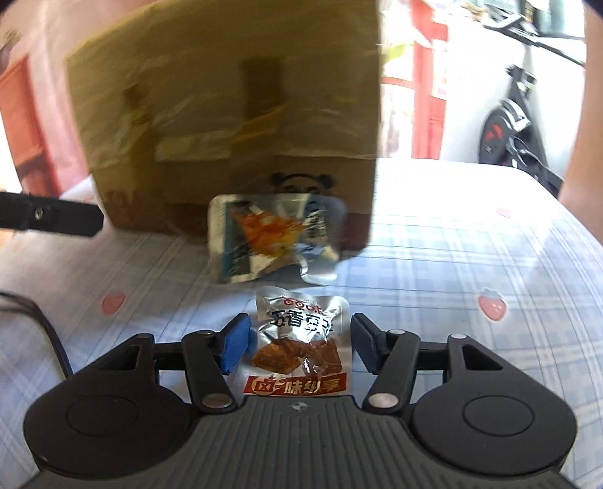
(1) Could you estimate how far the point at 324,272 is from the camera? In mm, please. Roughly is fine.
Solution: About 206 millimeters
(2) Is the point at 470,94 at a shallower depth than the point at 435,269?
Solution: No
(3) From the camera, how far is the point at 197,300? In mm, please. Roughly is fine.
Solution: About 197 millimeters
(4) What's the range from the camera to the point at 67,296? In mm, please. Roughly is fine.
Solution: About 204 millimeters
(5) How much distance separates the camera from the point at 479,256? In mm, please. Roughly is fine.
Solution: About 210 millimeters
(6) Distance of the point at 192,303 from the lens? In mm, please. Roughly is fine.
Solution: About 194 millimeters
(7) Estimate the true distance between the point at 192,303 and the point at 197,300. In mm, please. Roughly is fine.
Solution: About 5 millimeters
